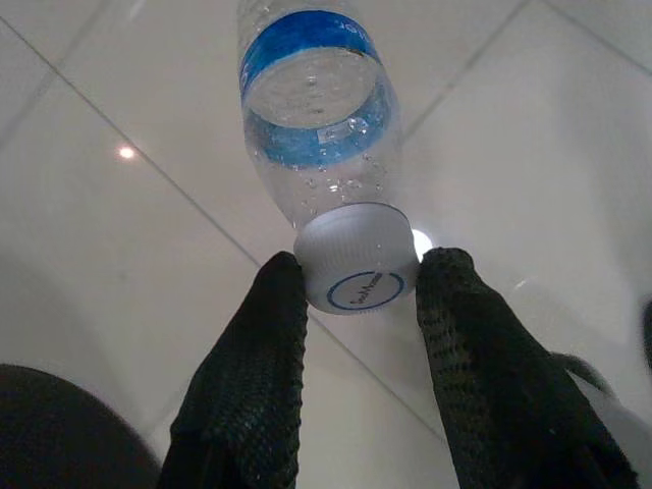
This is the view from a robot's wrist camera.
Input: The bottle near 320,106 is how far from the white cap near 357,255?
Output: roughly 53 millimeters
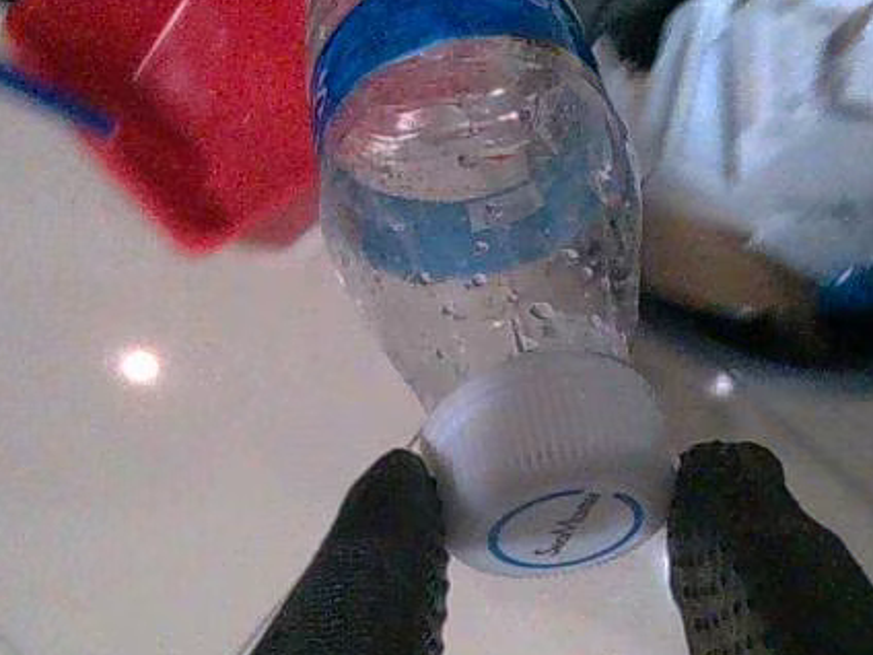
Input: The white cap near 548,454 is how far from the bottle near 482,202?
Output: roughly 46 millimeters
